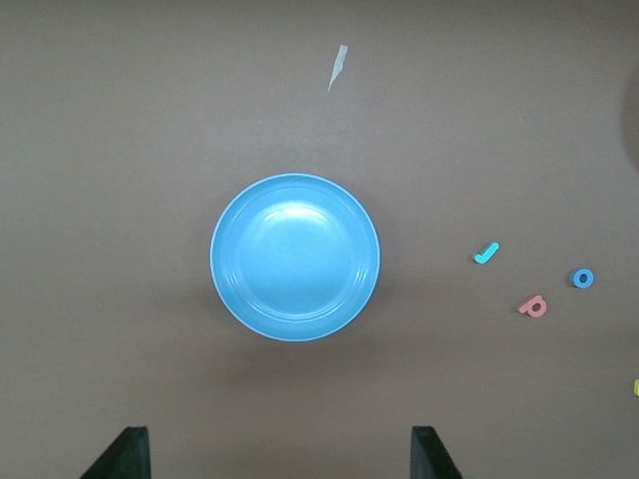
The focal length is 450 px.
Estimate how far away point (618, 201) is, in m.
0.539
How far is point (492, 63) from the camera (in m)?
0.515
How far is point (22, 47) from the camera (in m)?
0.507
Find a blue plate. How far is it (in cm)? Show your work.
Position in the image: (295, 252)
Opposite edges: (210, 257), (379, 257)
Apparent size = 379 - 210 = 169 px
True size ~ 19.7 cm
Depth = focal length * true size / apparent size = 450 * 19.7 / 169 = 52.5 cm
